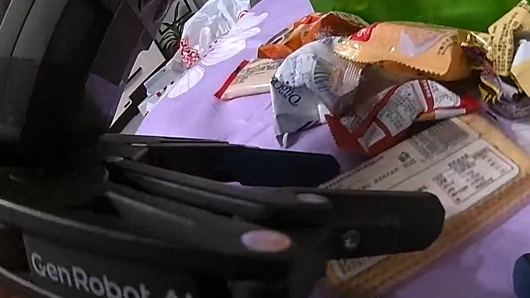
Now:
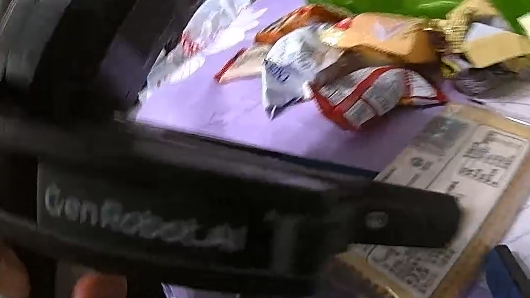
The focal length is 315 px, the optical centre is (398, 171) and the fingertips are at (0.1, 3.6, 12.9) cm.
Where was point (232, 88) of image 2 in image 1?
[236, 107]
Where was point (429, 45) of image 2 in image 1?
[465, 61]
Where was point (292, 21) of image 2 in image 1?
[300, 32]
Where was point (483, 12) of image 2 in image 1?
out of view
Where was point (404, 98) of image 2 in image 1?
[424, 112]
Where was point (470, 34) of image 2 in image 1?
[517, 54]
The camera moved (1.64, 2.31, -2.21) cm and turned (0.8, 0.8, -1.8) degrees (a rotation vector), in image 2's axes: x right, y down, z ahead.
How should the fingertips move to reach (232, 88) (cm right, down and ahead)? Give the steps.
Match in image 1: (236, 107)
Lens distortion: too large to triangulate
Estimated depth ~ 26.9 cm
Right of the camera ~ -16.2 cm
Down from the camera ~ -8.0 cm
Offset = (right, down, depth) - fingertips = (-16.2, -8.0, 26.9) - (0.1, 3.6, 12.9) = (-16.3, -11.6, 14.0) cm
Between the fingers? no
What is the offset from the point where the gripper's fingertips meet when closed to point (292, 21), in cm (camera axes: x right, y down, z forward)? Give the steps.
Match in image 1: (300, 32)
Lens distortion: too large to triangulate
Estimated depth ~ 23.9 cm
Right of the camera ~ -9.1 cm
Down from the camera ~ -12.9 cm
Offset = (right, down, depth) - fingertips = (-9.1, -12.9, 23.9) - (0.1, 3.6, 12.9) = (-9.2, -16.5, 11.0) cm
Between the fingers? no
